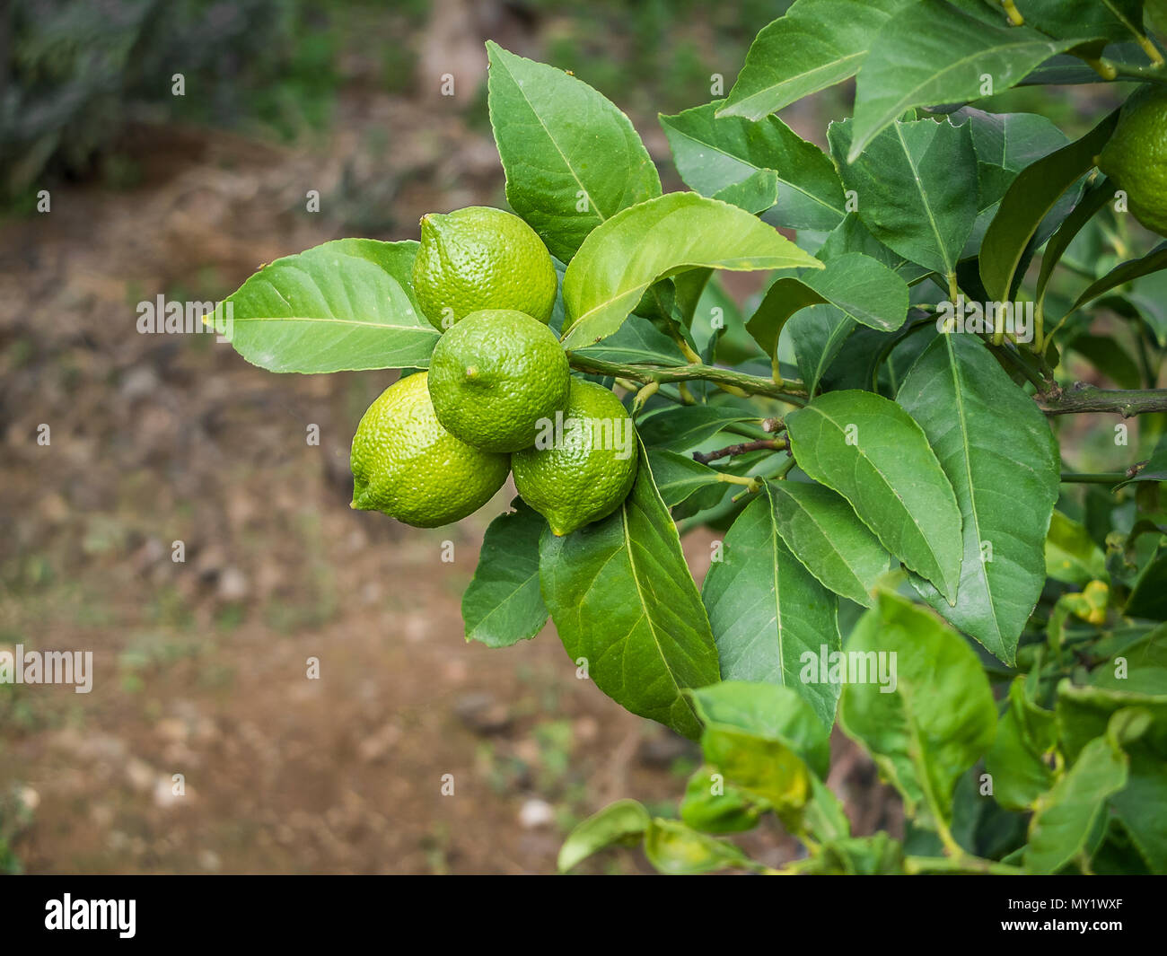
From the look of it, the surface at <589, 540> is 65.7 cm from the camera.
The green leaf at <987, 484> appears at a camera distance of 64.2 cm.
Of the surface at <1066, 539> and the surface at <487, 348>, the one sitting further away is the surface at <1066, 539>.
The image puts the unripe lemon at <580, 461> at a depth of 61.4 cm.
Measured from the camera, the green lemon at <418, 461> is 63.2 cm away.
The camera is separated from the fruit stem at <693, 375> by 67.3 cm.
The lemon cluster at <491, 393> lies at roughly 58.1 cm from the camera.
